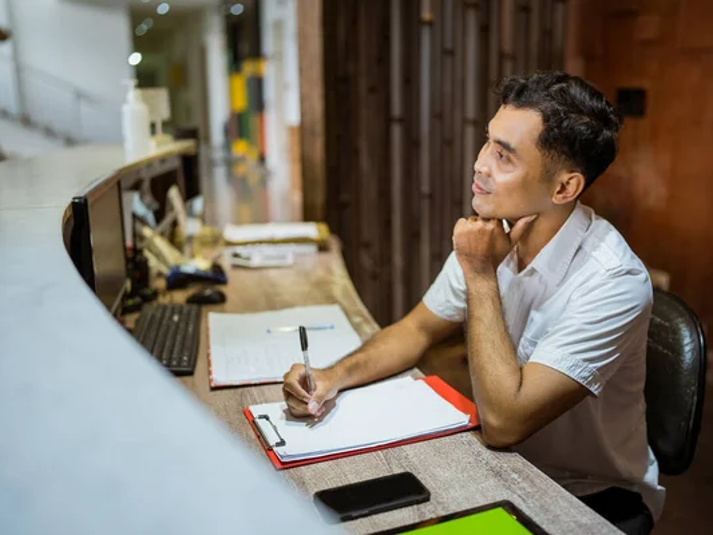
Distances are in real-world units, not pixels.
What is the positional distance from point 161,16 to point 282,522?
55.0 ft

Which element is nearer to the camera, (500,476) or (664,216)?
(500,476)

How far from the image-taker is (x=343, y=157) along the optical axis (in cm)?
337

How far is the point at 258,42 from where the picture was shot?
12.4 metres

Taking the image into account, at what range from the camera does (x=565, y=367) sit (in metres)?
1.16

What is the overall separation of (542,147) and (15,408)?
3.49ft

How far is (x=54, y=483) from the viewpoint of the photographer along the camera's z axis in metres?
0.39

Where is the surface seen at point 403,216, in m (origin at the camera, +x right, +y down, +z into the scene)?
(0.24, -0.27, 3.54)

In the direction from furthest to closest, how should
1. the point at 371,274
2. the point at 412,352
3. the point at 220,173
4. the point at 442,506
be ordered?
the point at 220,173
the point at 371,274
the point at 412,352
the point at 442,506

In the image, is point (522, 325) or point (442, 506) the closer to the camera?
point (442, 506)

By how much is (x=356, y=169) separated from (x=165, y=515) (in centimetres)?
312

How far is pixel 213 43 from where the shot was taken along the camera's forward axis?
15412 millimetres

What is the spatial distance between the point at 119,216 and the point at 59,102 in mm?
9955

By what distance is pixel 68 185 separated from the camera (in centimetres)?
157

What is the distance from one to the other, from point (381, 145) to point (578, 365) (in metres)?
2.38

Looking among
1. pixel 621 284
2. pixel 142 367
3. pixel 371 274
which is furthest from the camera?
pixel 371 274

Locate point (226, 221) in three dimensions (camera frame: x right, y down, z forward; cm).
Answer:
(-131, -47, 692)

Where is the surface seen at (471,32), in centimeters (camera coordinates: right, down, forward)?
(57, -116, 335)

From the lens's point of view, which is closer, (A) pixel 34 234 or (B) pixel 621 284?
(A) pixel 34 234

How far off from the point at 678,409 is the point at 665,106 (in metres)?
1.96

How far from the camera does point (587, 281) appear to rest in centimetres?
124

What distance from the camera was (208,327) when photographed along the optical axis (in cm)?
184

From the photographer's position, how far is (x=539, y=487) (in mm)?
967
